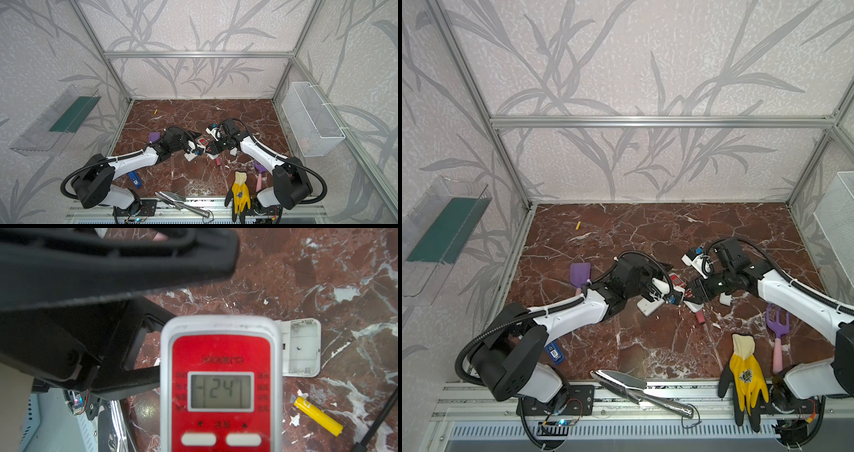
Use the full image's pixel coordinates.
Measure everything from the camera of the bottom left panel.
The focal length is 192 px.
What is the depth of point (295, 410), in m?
0.195
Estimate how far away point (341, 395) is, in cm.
17.5
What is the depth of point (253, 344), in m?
0.081
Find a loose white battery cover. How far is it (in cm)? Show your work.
Location: (300, 348)
Edge pixels: (298, 319), (304, 377)
Span in the image = sqrt((304 - 298)^2 + (377 - 319)^2) = 58 px
Physical span: about 5.4 cm
Distance = focal length * physical span / span in the image = 192 * 5.4 / 58 = 17.9 cm
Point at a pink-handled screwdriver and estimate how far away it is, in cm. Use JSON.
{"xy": [362, 445], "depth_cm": 15.4}
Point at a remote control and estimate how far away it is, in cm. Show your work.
Location: (219, 426)
Edge pixels: (160, 423), (280, 423)
Span in the image = 280 - 160 = 120 px
Physical span: about 5.1 cm
Distance = focal length * physical span / span in the image = 192 * 5.1 / 120 = 8.2 cm
